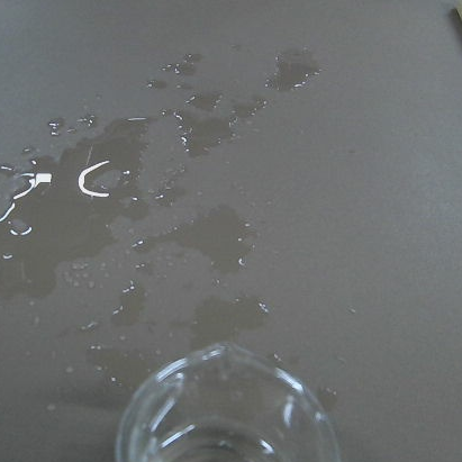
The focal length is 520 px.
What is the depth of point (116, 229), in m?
0.250
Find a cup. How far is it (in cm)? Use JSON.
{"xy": [223, 433], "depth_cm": 18.1}
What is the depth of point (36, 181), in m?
0.274
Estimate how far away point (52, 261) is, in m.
0.236
